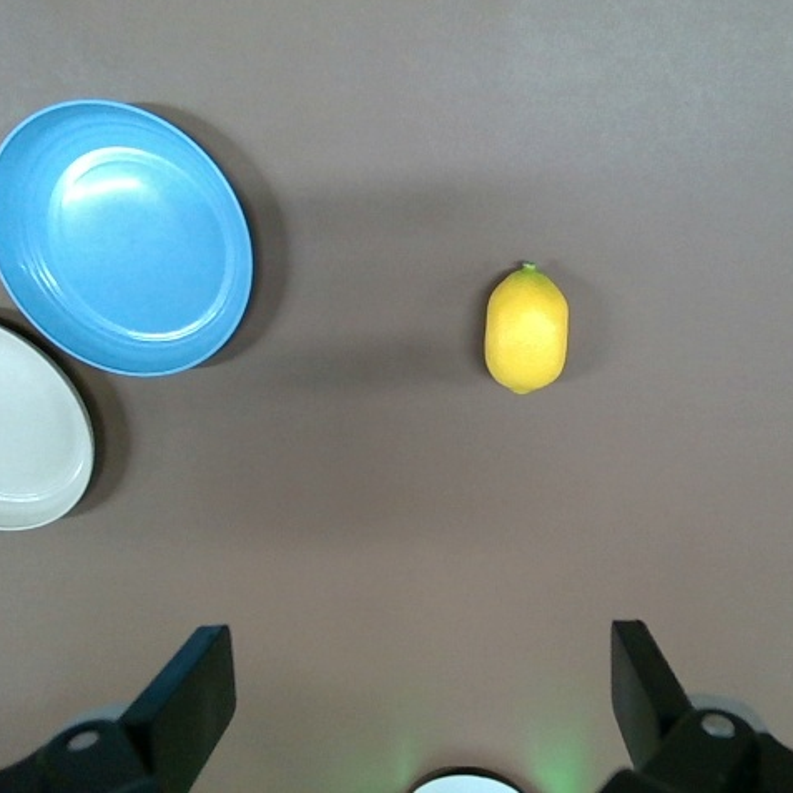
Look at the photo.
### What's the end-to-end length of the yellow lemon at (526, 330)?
Roughly 91 millimetres

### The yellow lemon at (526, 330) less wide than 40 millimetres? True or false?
False

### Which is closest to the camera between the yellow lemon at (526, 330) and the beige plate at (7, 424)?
The yellow lemon

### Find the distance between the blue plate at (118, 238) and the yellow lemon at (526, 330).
Roughly 314 millimetres

